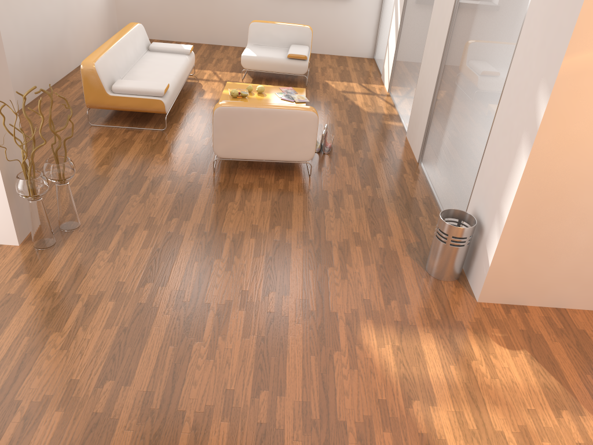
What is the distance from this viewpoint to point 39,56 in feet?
19.4

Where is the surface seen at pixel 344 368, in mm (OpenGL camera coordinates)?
(266, -812, -2863)

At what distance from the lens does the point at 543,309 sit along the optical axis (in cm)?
344

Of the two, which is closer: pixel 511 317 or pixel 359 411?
pixel 359 411

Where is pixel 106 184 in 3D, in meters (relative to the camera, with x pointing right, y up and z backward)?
(-1.62, 0.32, -4.37)

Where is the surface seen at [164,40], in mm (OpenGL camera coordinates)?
(-2199, 3041, -8574)

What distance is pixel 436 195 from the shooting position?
4591mm

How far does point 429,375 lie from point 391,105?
4559 mm

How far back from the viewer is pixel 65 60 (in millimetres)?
6603

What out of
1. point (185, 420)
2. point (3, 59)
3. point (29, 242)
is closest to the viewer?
point (185, 420)

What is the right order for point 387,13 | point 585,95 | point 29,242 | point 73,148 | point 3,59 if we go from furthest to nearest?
point 387,13 → point 73,148 → point 29,242 → point 3,59 → point 585,95

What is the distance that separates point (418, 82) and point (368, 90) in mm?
1792

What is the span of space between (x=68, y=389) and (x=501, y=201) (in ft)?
8.80

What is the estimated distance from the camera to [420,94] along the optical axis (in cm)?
535

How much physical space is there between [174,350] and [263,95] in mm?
4004

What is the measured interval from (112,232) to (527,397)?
293cm

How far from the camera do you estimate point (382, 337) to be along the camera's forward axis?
3.09 m

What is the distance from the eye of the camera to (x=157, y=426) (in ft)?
8.07

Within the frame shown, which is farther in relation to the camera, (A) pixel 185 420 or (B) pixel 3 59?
(B) pixel 3 59

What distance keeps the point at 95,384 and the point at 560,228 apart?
2.80m

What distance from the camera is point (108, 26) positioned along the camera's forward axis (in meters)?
8.03

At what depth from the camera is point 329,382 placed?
109 inches

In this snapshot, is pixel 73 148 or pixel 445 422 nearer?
pixel 445 422
